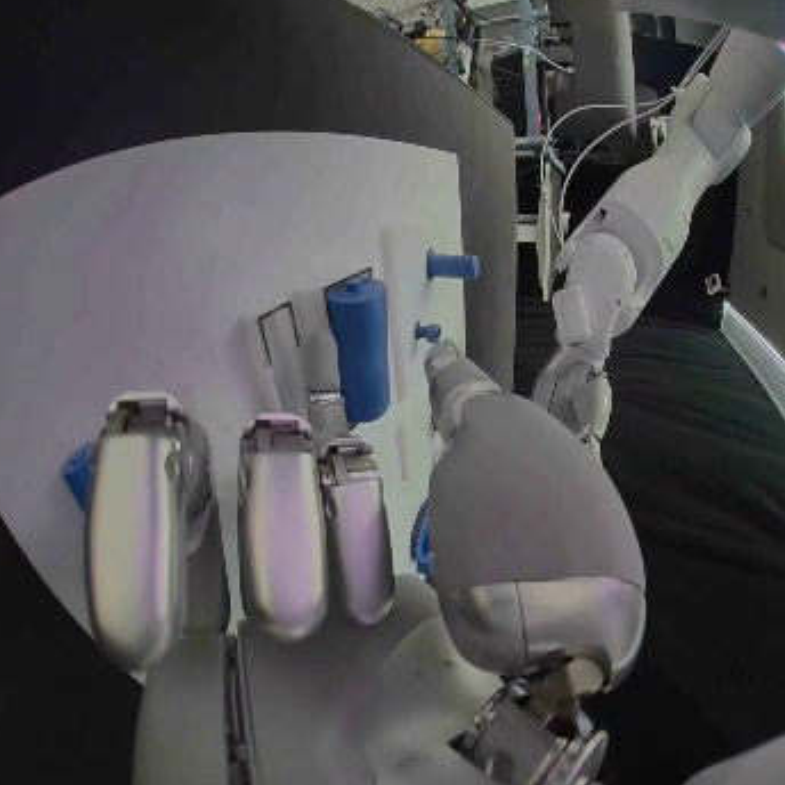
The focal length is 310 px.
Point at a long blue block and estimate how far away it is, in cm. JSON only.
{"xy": [363, 338], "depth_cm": 15.3}
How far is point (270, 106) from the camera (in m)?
0.116
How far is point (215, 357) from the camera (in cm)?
11.6
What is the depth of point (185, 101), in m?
0.084
